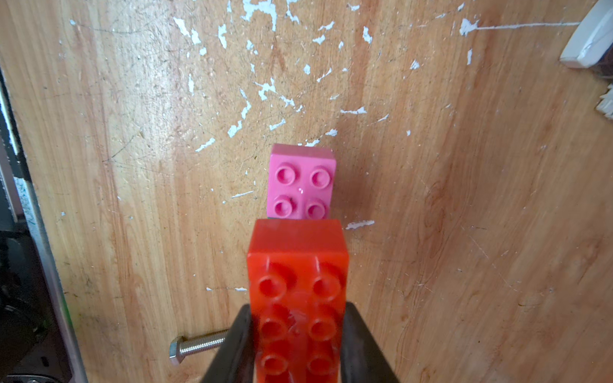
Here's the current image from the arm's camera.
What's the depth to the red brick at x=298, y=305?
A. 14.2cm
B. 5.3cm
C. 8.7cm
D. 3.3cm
C
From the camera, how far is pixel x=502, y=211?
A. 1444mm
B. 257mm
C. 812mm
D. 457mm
B
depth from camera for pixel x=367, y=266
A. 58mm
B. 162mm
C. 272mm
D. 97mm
C
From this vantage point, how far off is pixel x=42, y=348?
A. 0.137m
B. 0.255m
B
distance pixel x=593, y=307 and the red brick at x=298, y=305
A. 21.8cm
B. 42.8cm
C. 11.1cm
B
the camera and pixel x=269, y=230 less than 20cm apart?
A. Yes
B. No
A
